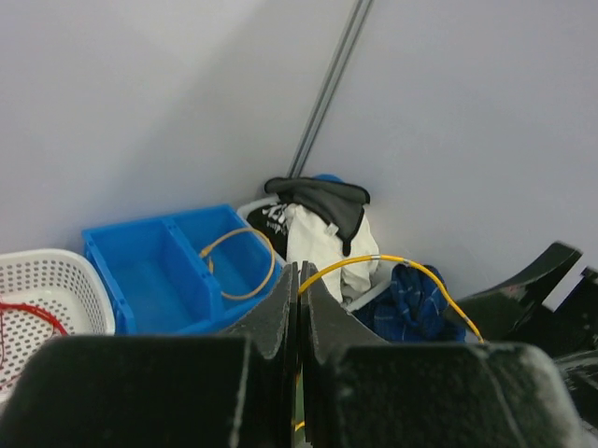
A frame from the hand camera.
Range to the spot at pixel (x=36, y=209) (cm)? Tell me briefly.
58.3 cm.
What depth would a depth sensor at the camera report for the spot at pixel (x=280, y=264) (cm)? Tell me briefly.
Approximately 75.7 cm.
What's the range from the camera to the spot at pixel (x=99, y=285) (cm)? Tell me briefly.
About 59.0 cm from the camera.
Need depth of the spot at pixel (x=511, y=311) from the camera. Report lengths in cm. Tell me briefly.
Close to 28.8 cm.
is the spot at pixel (x=252, y=66) closer than 31 cm to the camera
Yes or no?
no
